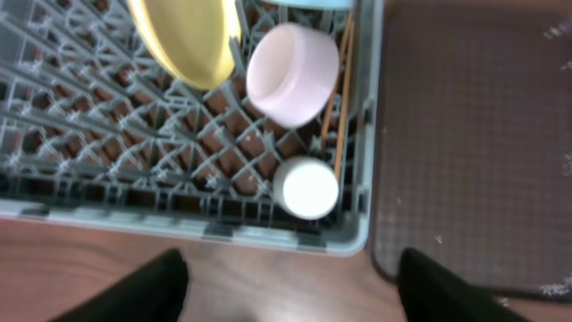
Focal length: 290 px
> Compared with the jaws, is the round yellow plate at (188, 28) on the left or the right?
left
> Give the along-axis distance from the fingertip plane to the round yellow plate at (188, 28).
27.9 cm
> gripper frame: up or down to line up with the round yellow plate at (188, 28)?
up
